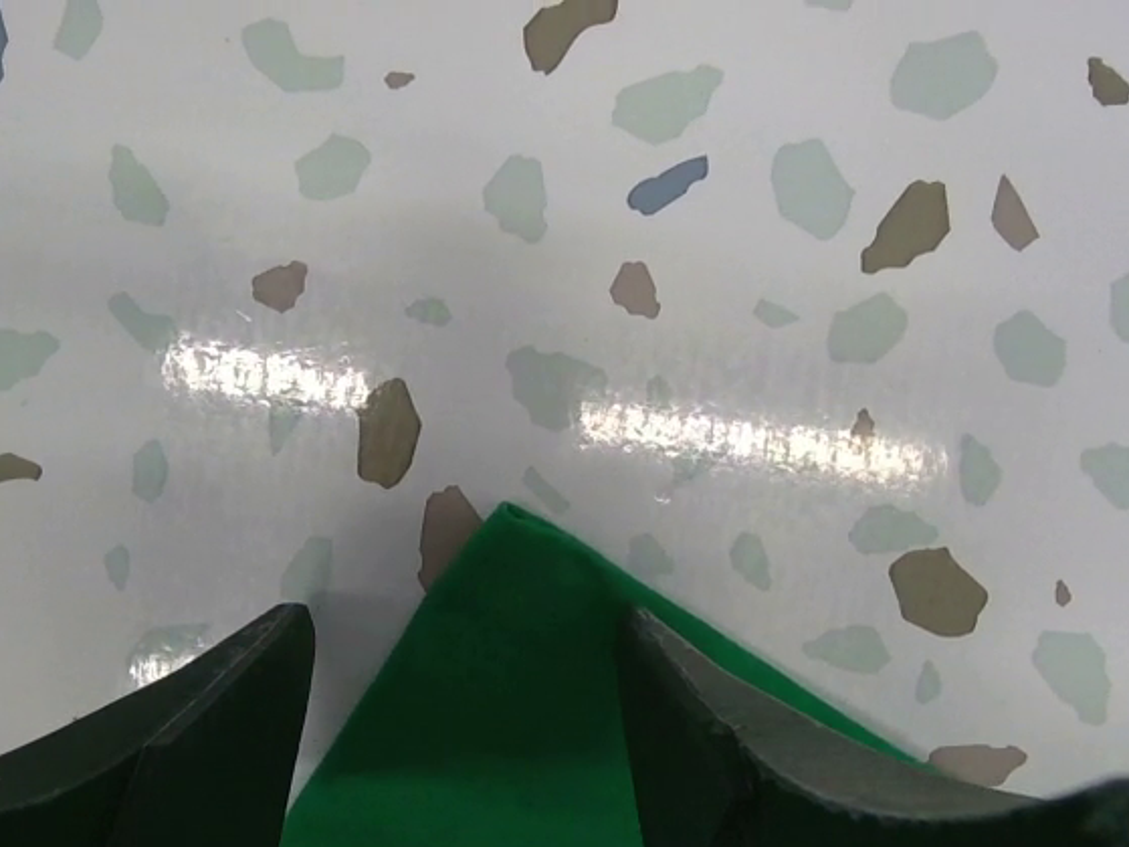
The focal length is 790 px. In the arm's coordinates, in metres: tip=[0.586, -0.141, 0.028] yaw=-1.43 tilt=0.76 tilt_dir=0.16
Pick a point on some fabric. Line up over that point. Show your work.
Fabric: at (463, 837)
Spot straight below the gripper: (463, 616)
Error right in the picture ≈ 0.000 m
Error up in the picture ≈ -0.048 m
Picture right, in the arm's axes = (cos(yaw), sin(yaw)) = (cos(-1.43), sin(-1.43)) = (0.140, -0.990)
Picture up, in the arm's axes = (-sin(yaw), cos(yaw)) = (0.990, 0.140)
Move = error right · picture right + error up · picture up = 0.000 · (0.140, -0.990) + (-0.048) · (0.990, 0.140) = (-0.048, -0.007) m
Target = tip + move = (0.586, -0.141) + (-0.048, -0.007) = (0.538, -0.148) m
Length of the move = √((-0.048)² + (-0.007)²) = 0.049 m
Lined up already (within 0.02 m)? 0.049 ≥ 0.02, so no
